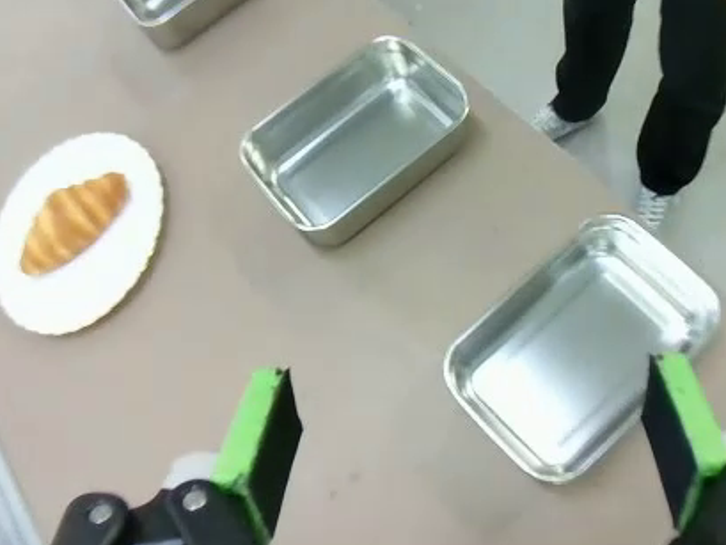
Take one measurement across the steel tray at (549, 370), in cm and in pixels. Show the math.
True size ≈ 18.9 cm
Edges: (490, 436), (675, 257)
Size in pixels = sqrt((675 - 490)^2 + (436 - 257)^2) = 257 px
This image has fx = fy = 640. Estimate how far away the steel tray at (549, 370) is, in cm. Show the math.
Depth = focal length * true size / size in pixels = 640 * 18.9 / 257 = 47.1 cm
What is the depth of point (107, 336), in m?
0.534
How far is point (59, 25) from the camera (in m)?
0.746
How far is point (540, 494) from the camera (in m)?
0.435
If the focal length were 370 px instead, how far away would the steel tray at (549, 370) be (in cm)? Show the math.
Depth = focal length * true size / size in pixels = 370 * 18.9 / 257 = 27.2 cm
